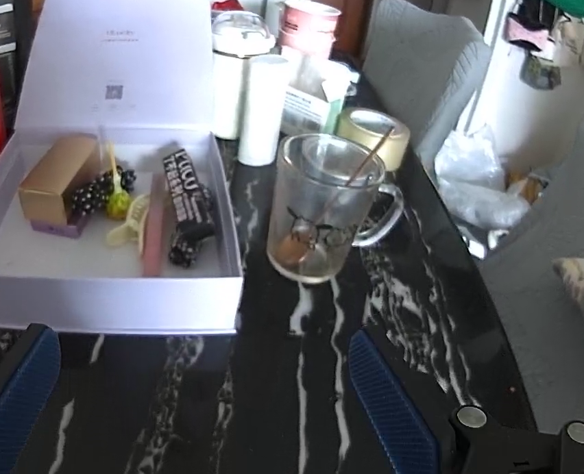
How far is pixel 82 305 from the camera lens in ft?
0.869

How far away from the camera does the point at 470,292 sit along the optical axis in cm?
41.2

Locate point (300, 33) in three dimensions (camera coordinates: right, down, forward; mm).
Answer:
(22, -291, 559)

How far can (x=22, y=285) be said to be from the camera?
9.51 inches

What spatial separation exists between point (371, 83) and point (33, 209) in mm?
808

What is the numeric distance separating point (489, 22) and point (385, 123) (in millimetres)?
1562

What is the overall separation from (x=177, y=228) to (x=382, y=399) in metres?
0.269

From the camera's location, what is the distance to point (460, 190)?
6.099 feet

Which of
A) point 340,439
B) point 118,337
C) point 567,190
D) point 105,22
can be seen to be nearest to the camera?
point 340,439

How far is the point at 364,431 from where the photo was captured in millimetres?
275

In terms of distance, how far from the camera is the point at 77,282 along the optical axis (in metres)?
0.251

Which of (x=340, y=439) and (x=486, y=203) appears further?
(x=486, y=203)

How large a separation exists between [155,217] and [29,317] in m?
0.142

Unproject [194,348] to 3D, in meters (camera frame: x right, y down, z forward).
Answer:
(-0.070, 0.083, 0.299)

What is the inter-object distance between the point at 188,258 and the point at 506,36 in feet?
6.359

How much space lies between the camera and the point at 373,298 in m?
0.379

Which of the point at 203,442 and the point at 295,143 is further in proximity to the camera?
the point at 295,143

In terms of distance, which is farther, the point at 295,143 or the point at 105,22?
the point at 105,22

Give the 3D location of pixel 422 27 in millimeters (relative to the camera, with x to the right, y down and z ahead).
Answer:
(300, -436, 798)

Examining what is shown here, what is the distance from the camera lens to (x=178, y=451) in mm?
235

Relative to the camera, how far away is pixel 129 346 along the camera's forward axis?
28.6 cm

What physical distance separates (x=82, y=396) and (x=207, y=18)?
0.451 meters

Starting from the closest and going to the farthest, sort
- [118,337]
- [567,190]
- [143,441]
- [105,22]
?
[143,441] < [118,337] < [105,22] < [567,190]
